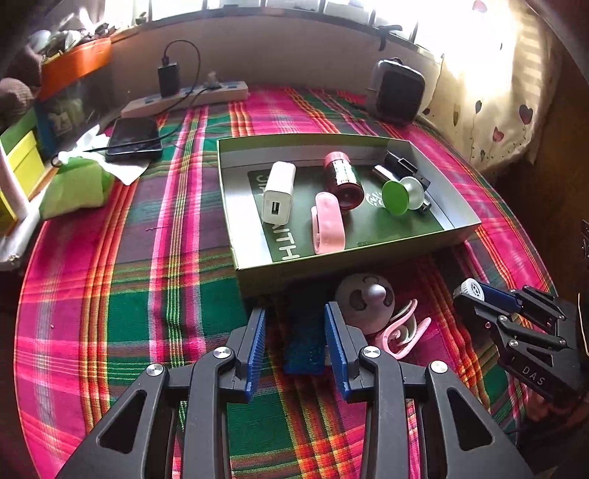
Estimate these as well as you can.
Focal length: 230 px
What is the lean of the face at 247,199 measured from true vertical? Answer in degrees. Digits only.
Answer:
89
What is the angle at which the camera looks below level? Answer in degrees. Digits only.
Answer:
51
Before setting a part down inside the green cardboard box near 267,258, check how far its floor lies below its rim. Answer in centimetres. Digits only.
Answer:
3.5
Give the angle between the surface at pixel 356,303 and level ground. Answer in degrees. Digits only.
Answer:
23
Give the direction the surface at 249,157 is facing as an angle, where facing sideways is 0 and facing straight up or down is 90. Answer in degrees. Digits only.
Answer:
10
